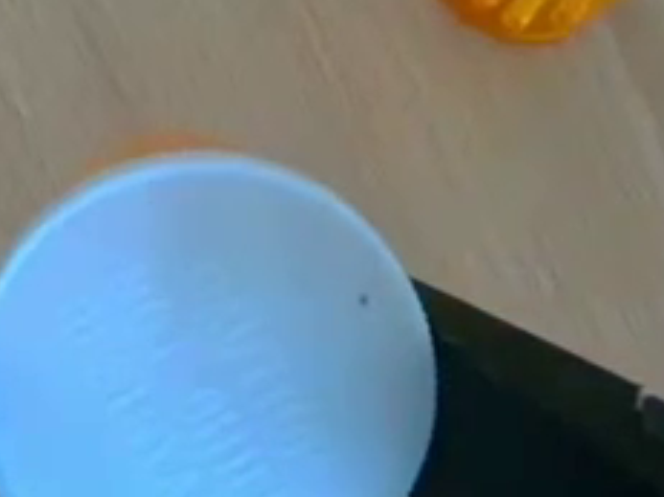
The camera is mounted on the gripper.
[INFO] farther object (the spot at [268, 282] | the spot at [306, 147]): the spot at [306, 147]
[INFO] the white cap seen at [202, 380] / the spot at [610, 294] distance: 4 inches
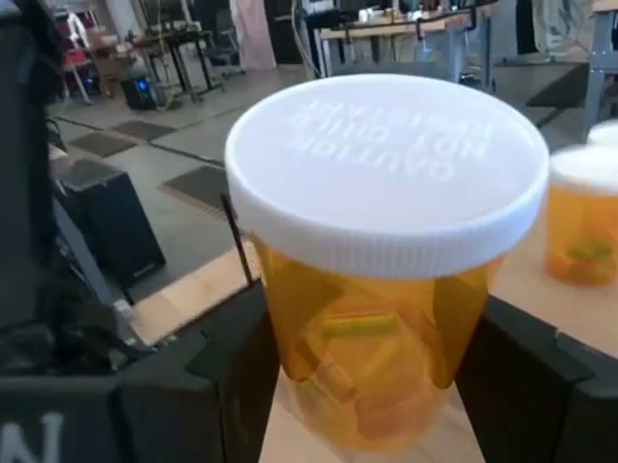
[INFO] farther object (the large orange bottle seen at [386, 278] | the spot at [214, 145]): the spot at [214, 145]
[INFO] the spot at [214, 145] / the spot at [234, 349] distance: 150 inches
